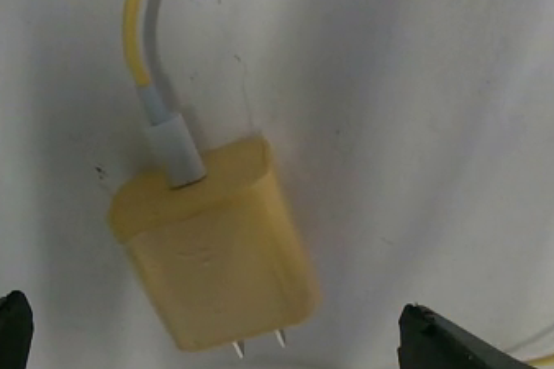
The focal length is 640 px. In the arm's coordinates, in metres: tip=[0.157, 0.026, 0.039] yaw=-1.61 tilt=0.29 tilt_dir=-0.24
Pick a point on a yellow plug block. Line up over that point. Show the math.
Yellow plug block: at (213, 246)
Where the gripper would land: (212, 288)
Gap right in the image ≈ 0.001 m
Gap up in the image ≈ 0.012 m
Image right, in the arm's axes = (cos(yaw), sin(yaw)) = (cos(-1.61), sin(-1.61)) = (-0.039, -0.999)
Image up, in the arm's axes = (-sin(yaw), cos(yaw)) = (0.999, -0.039)
Move = gap right * image right + gap up * image up = 0.001 * (-0.039, -0.999) + 0.012 * (0.999, -0.039) = (0.012, -0.001) m
Target = tip + move = (0.157, 0.026) + (0.012, -0.001) = (0.169, 0.025) m
Length of the move = sqrt(0.012^2 + (-0.001)^2) = 0.012 m
Lined up already (within 0.02 m)? 0.012 < 0.02, so yes
